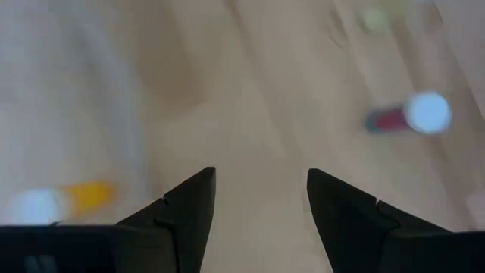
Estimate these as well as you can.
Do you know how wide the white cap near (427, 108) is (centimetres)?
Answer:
2.8
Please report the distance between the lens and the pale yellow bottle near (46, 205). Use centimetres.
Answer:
13.7
